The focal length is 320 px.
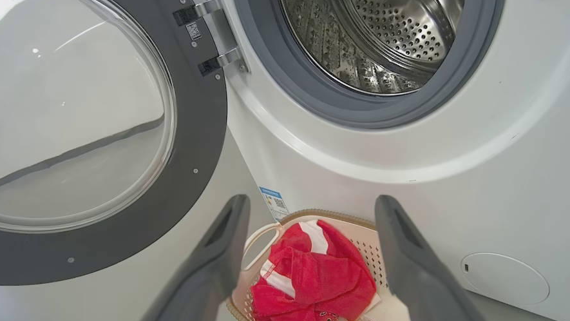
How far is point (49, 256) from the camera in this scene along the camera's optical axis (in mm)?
381

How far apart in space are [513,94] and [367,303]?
0.351 m

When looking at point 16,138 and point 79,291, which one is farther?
point 79,291

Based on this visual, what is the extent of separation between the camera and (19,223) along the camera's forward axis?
0.359 meters

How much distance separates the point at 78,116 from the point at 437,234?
0.470 m

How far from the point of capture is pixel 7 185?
1.134ft

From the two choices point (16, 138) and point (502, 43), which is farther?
point (16, 138)

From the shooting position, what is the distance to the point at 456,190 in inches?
13.33

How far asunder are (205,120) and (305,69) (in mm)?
160

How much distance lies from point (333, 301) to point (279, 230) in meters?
0.144

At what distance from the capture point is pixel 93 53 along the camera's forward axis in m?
0.356

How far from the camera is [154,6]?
1.209 ft

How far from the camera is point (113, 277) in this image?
2.458 feet

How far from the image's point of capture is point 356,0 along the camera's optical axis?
1.779 feet

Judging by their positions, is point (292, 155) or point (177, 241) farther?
point (177, 241)

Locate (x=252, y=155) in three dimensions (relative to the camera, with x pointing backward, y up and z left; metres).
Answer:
(-0.590, 0.008, 0.062)

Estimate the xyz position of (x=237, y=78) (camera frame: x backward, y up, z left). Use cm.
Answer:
(-47.5, 12.5, 7.2)

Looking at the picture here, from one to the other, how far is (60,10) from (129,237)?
0.284 metres

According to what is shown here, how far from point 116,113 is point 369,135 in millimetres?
320

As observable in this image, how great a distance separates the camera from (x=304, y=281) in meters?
0.410

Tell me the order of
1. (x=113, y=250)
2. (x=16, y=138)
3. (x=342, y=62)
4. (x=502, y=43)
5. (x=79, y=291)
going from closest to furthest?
(x=502, y=43) < (x=16, y=138) < (x=113, y=250) < (x=342, y=62) < (x=79, y=291)

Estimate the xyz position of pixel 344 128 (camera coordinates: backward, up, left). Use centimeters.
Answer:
(-42.1, 4.3, -8.1)

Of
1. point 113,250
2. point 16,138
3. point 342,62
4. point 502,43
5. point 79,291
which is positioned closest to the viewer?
point 502,43
